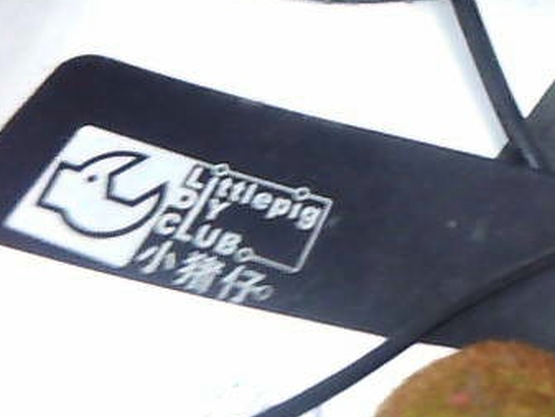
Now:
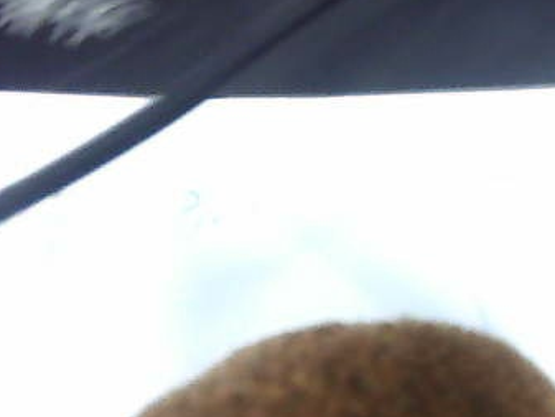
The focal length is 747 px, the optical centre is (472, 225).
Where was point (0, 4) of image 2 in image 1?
[184, 263]
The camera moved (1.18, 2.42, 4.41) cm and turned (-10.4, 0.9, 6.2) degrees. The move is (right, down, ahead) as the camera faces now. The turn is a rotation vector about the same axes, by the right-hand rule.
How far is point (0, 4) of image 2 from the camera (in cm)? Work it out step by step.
Match in image 1: (184, 263)
Lens distortion: small
Without the rotation = (184, 263) rotated by (10.4, -0.9, -6.2) degrees = (168, 159)
Parallax in x = 168 - 0 = 168 px
Pixels from centre = 168 - 472 = -304 px
Depth = (focal length × move right - pixels from centre × move ahead) / parallax = (747 × 1.18 - (-304) × 4.41) / 168 = (881.46 - (-1340.64)) / 168 = 2222.1 / 168 = 13.2 cm
